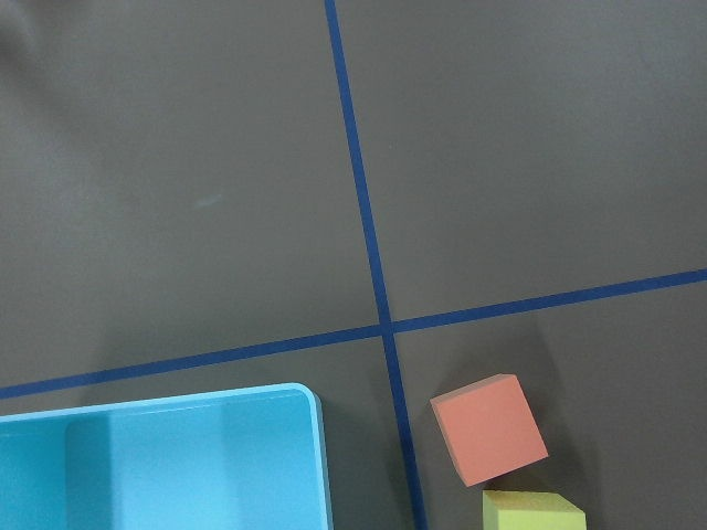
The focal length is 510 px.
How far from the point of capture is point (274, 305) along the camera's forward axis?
461 millimetres

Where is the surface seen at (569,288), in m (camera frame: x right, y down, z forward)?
(0.189, 0.019, 0.449)

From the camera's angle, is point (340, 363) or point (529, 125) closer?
point (340, 363)

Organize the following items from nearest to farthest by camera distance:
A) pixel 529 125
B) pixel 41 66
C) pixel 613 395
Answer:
1. pixel 613 395
2. pixel 529 125
3. pixel 41 66

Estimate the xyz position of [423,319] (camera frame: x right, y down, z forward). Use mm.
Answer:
(62, 46, 451)

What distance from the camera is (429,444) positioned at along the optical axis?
43.3 cm

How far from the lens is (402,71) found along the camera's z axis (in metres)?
0.494

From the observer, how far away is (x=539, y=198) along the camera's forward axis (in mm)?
465

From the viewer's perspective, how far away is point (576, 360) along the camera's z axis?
0.438 m

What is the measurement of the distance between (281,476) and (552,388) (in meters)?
0.242

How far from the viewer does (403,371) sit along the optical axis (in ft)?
1.458

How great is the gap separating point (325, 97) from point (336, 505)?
1.208 feet

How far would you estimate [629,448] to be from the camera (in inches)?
16.66

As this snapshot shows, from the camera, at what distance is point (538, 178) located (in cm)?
46.8

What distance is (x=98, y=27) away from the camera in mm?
521

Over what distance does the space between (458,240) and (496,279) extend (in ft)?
0.158

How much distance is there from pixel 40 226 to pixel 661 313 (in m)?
0.569

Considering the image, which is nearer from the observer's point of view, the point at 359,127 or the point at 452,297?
the point at 452,297

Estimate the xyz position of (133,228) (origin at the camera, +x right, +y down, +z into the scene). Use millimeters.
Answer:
(-206, -37, 480)

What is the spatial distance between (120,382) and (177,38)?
339 mm

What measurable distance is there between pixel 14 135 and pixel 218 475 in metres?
0.384

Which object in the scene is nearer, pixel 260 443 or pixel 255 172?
pixel 260 443

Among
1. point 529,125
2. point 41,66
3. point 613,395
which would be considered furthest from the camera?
point 41,66
